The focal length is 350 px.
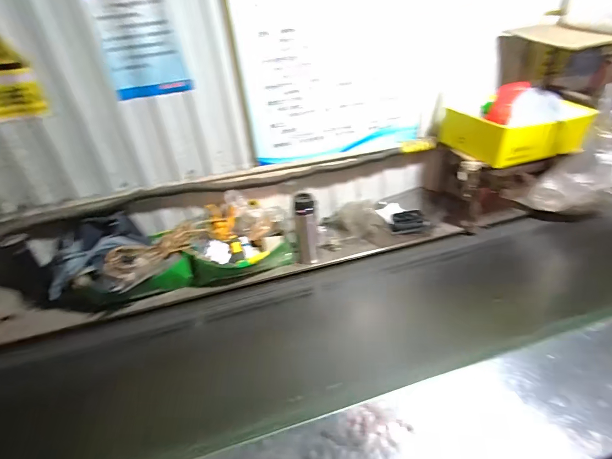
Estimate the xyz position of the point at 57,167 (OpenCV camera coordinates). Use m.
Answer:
(-0.749, -0.188, 1.049)

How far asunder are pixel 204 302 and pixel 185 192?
377 millimetres

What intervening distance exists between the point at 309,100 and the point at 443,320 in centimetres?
130.6

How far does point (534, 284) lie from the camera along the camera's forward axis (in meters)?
1.445

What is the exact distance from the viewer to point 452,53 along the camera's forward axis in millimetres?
1111

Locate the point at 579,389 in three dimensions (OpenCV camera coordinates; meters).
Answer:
(0.568, 0.332, 0.724)

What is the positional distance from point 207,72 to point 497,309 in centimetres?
152.8

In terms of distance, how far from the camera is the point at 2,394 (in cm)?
109.2

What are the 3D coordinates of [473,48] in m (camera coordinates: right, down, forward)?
(0.534, -0.576, 1.109)

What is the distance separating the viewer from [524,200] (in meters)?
1.213

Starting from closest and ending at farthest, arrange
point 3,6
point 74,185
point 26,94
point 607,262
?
1. point 3,6
2. point 26,94
3. point 74,185
4. point 607,262

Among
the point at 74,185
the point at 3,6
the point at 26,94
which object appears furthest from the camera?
the point at 74,185

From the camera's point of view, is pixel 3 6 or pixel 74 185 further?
pixel 74 185

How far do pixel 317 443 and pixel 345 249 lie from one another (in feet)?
2.106

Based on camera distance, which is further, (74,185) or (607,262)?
(607,262)

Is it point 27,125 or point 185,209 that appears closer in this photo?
point 27,125

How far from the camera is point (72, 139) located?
3.271 ft

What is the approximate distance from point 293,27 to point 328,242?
0.666 meters

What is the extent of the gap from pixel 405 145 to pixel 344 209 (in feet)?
1.029

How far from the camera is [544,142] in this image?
0.984 metres

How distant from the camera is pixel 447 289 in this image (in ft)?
5.749

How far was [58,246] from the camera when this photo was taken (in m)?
1.224

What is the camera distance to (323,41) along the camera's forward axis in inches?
38.58
